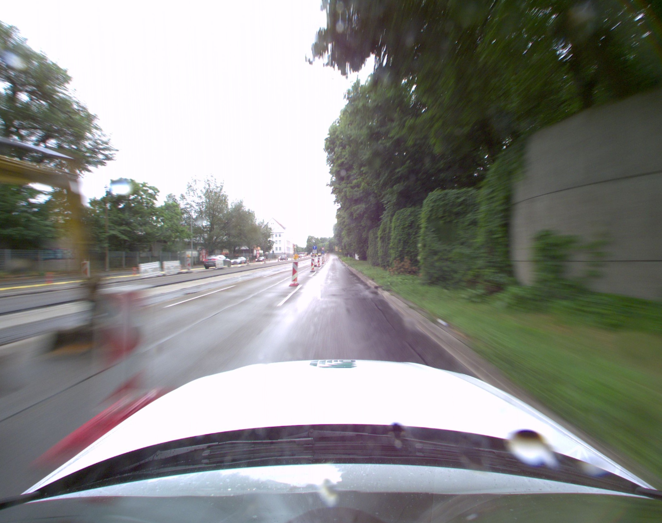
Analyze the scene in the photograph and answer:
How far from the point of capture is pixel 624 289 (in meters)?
5.26

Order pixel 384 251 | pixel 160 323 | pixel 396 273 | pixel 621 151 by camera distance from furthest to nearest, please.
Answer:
pixel 384 251
pixel 396 273
pixel 621 151
pixel 160 323

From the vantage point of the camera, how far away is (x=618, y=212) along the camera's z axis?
5.28 meters

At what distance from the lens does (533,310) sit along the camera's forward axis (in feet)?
19.3

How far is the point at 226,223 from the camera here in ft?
224

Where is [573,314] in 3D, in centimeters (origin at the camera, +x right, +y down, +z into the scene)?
(451, 97, 531)

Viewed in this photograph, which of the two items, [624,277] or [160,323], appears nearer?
[160,323]

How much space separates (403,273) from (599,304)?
12.8 m

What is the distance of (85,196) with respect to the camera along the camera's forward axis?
4.37m

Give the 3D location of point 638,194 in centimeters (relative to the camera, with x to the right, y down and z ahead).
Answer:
(551, -119, 505)

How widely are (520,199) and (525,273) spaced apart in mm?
1870

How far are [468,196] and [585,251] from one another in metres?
7.74

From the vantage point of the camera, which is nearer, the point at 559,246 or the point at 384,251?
the point at 559,246

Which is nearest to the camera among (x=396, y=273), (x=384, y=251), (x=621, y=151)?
(x=621, y=151)

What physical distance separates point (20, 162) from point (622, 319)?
345 inches

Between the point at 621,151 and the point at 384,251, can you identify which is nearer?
the point at 621,151

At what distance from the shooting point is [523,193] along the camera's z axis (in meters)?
7.04

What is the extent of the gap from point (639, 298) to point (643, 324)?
1091 millimetres

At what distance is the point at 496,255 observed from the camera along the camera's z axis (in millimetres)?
8183

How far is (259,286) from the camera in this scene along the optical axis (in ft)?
46.7

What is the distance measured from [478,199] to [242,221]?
6165 centimetres

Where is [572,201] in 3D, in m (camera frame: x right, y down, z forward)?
(5.02, -1.24, 5.86)

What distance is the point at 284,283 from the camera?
15.3 m
